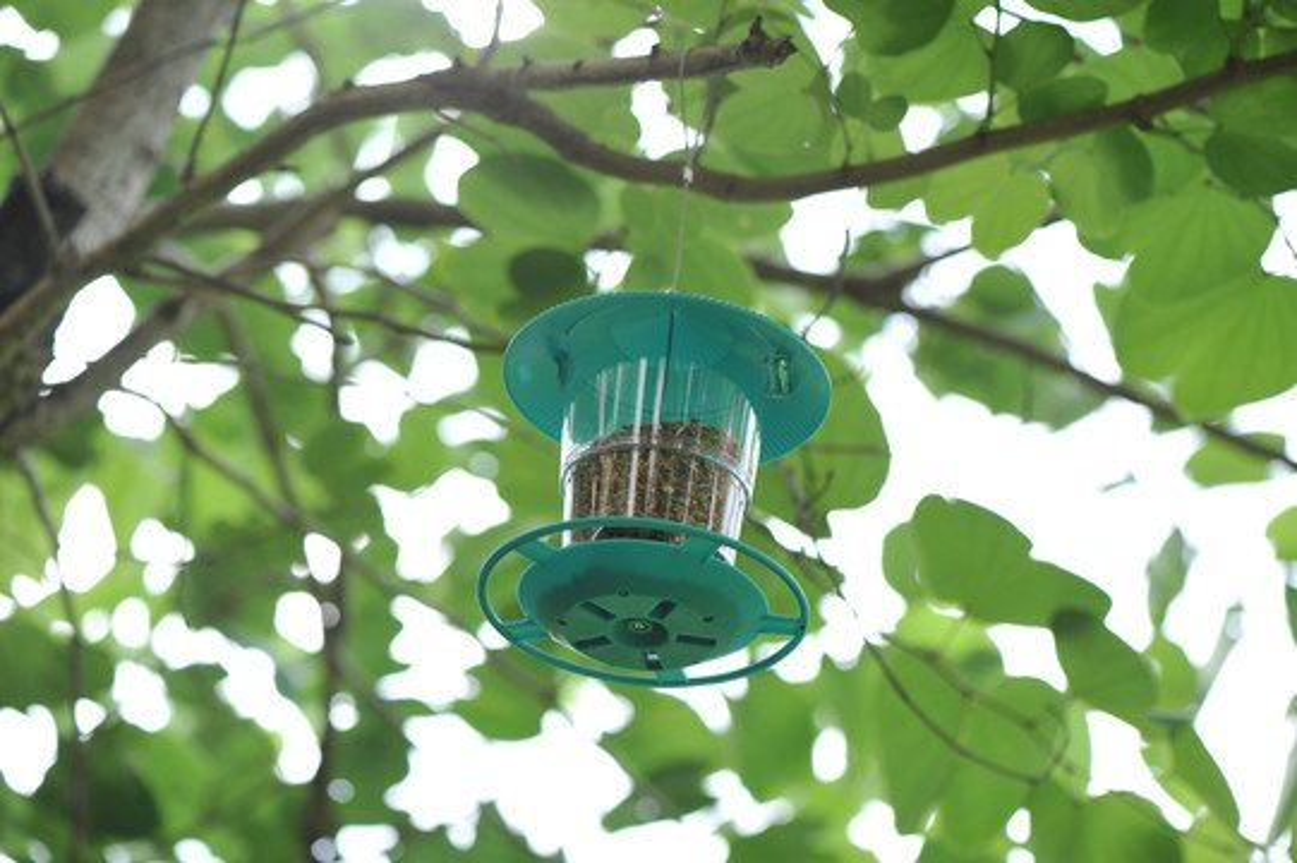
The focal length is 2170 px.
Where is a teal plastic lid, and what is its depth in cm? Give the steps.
Position in the image: (686, 339)
Opposite edges: (511, 341), (828, 375)
Span in pixels = √((828 - 511)² + (375 - 341)²) = 319 px
Real span ≈ 16.4 cm
Depth = focal length × real span / span in pixels = 2170 × 16.4 / 319 = 111.6 cm
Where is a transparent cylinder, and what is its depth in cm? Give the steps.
Position in the image: (660, 449)
Opposite edges: (564, 454), (758, 444)
Span in pixels = √((758 - 564)² + (454 - 444)²) = 194 px
Real span ≈ 10.2 cm
Depth = focal length × real span / span in pixels = 2170 × 10.2 / 194 = 114.1 cm
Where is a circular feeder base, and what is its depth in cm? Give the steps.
Position in the image: (643, 602)
Opposite edges: (478, 588), (806, 617)
Span in pixels = √((806 - 478)² + (617 - 588)²) = 329 px
Real span ≈ 16.3 cm
Depth = focal length × real span / span in pixels = 2170 × 16.3 / 329 = 107.5 cm
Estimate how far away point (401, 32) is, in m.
1.684
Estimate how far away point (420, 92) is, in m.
1.160
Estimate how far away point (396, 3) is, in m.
1.676
